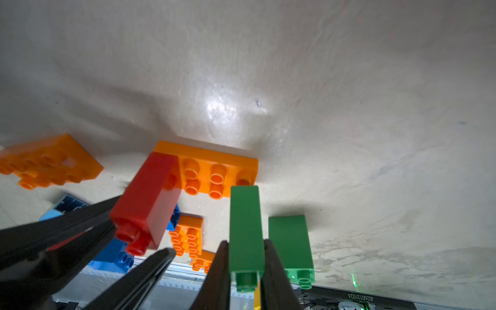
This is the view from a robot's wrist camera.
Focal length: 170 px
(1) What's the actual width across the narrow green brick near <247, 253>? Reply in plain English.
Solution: Side to side, the width of the narrow green brick near <247, 253> is about 1.5 centimeters.
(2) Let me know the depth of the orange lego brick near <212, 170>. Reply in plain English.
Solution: The camera is separated from the orange lego brick near <212, 170> by 10.5 centimeters.
